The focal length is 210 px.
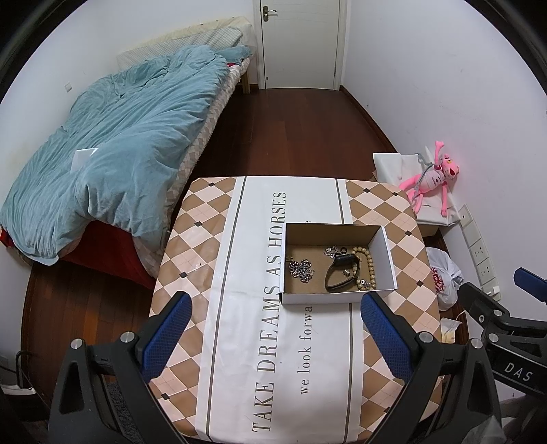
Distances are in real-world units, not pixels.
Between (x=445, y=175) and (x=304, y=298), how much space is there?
33.68 inches

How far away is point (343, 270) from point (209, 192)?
0.353 meters

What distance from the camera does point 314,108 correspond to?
1.662 m

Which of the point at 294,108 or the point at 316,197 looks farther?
the point at 294,108

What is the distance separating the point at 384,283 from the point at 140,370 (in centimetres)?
35.2

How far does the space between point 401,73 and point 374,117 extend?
0.550m

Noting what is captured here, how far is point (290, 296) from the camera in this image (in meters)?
0.295

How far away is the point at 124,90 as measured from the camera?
107.7 centimetres

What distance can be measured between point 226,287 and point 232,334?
3.38 inches

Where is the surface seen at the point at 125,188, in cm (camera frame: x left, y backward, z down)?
(31.6, -35.6, -9.3)

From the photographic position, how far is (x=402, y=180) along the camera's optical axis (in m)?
0.871

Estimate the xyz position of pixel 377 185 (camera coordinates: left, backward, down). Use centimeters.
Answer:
(-26.5, -48.8, -12.2)

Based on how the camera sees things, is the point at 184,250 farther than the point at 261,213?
No

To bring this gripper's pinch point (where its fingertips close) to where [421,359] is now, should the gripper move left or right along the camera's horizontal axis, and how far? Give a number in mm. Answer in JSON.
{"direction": "right", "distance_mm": 53}

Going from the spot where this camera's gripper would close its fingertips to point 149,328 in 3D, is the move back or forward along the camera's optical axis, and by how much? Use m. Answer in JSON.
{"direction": "back", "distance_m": 0.062}

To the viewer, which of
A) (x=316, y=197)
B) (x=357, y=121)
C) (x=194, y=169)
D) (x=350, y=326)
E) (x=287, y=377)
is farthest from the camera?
(x=357, y=121)

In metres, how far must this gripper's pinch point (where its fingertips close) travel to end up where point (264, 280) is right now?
0.241

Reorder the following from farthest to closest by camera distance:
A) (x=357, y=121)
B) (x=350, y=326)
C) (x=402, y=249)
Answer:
1. (x=357, y=121)
2. (x=402, y=249)
3. (x=350, y=326)

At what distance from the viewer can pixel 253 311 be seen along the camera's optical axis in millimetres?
336

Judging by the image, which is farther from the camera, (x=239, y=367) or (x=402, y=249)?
(x=402, y=249)

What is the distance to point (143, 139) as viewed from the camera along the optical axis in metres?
0.401

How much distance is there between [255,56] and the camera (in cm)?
162.9

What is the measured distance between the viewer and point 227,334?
31.4cm

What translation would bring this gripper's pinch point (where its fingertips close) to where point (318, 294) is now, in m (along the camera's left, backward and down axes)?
(-0.061, -0.151, 0.053)

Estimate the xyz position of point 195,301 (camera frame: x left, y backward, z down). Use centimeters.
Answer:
(14.3, -34.5, 12.3)

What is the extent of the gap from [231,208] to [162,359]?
1.339 ft

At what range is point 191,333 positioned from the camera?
313mm
